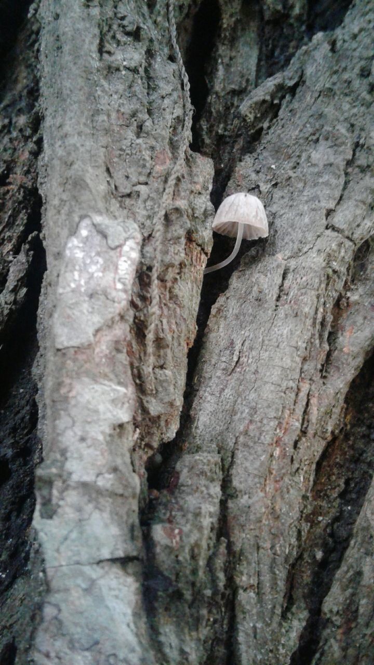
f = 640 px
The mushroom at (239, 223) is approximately 1 cm in width.
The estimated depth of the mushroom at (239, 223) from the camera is 11 cm.
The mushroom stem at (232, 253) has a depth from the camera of 11 cm.
